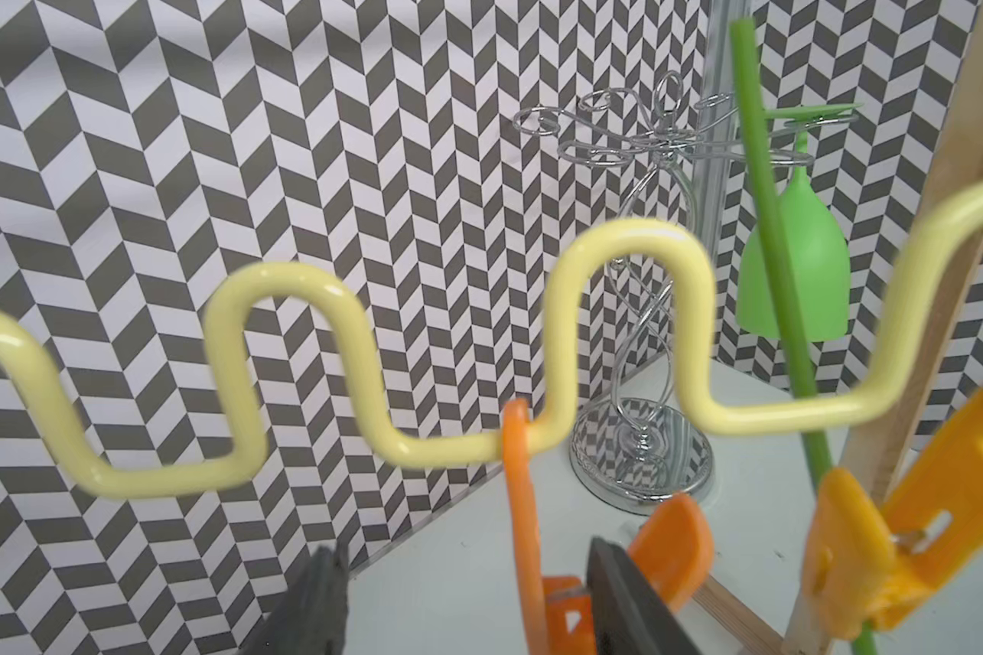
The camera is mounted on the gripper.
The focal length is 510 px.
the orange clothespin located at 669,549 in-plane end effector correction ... right: 4.2 cm, up: 0.2 cm
